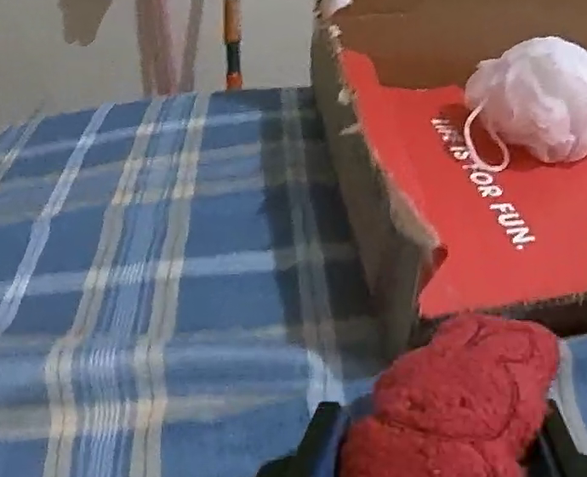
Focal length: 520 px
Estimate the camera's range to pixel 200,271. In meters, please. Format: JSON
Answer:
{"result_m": 0.238}
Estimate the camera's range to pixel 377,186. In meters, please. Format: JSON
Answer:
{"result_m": 0.177}
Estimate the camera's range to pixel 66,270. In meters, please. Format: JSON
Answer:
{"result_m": 0.246}
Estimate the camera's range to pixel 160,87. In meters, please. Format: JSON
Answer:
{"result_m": 1.240}
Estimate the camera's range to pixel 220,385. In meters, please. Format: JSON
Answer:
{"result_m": 0.184}
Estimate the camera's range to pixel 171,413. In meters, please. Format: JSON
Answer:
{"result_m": 0.178}
